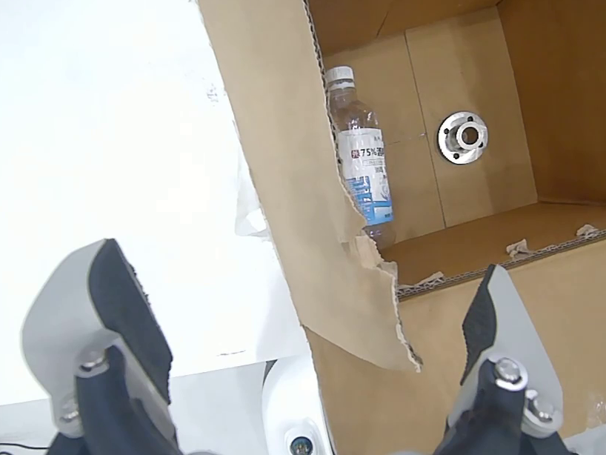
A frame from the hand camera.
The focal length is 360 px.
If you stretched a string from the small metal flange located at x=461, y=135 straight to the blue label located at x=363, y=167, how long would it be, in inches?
The distance from the small metal flange to the blue label is 5.4 in.
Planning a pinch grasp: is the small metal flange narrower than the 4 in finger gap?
yes
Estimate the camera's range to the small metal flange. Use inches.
The small metal flange sits 15.2 in from the camera.
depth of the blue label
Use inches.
The blue label appears at a camera distance of 13.2 in.
